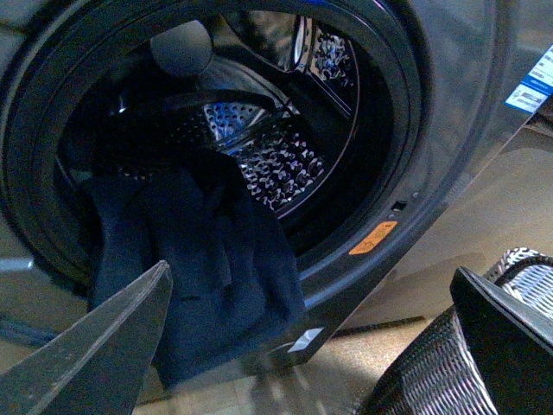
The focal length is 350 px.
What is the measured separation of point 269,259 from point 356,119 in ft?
0.62

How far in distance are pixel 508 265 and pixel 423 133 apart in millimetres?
325

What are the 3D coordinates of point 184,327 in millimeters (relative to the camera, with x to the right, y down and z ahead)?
(-90, 113, 338)

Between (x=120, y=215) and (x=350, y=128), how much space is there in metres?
0.27

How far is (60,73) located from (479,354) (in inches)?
9.22

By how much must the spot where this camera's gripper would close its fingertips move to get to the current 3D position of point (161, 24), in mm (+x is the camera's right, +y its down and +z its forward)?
(-75, -124, 91)

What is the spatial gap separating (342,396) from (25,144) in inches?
29.05

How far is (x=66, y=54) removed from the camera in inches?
7.41

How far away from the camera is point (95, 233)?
1.043ft

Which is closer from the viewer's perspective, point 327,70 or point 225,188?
point 225,188

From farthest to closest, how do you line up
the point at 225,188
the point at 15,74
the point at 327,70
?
the point at 327,70, the point at 225,188, the point at 15,74

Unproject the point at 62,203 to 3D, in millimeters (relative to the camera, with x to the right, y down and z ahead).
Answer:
(-168, -7, 270)

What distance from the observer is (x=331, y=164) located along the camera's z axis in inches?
17.41

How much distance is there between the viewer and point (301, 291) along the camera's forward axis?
0.40m

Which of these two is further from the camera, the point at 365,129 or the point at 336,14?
the point at 365,129

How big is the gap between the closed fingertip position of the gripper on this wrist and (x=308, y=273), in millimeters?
363

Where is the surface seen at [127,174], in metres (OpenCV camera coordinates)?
(-0.284, -0.073, 0.657)

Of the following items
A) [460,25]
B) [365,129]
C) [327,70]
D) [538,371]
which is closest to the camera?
[538,371]

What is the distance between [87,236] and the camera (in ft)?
1.02

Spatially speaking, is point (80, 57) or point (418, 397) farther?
point (418, 397)

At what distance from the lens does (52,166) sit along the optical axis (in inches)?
9.10

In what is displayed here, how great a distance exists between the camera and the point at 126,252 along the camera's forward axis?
340 mm

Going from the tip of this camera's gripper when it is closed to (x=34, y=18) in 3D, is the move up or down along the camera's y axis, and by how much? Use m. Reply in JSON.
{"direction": "up", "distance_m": 0.117}

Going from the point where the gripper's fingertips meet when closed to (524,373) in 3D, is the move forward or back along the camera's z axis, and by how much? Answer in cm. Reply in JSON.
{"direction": "back", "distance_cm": 2.9}

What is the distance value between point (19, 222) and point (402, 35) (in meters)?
0.31

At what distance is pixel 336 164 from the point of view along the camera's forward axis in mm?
433

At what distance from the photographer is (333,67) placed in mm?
647
